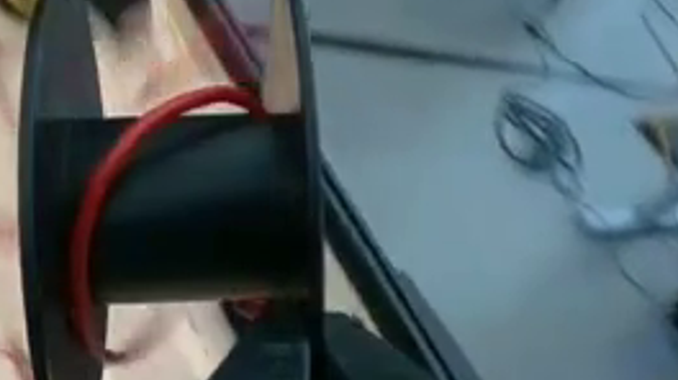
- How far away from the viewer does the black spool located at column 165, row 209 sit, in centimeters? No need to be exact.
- Approximately 11 centimeters.
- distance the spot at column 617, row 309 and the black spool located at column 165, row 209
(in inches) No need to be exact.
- Approximately 92 inches.
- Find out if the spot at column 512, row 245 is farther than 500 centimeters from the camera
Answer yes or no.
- No.
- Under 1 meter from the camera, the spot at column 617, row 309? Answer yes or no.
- No.
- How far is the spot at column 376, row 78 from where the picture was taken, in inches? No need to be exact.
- Approximately 97 inches.
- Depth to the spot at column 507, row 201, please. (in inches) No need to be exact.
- Approximately 94 inches.
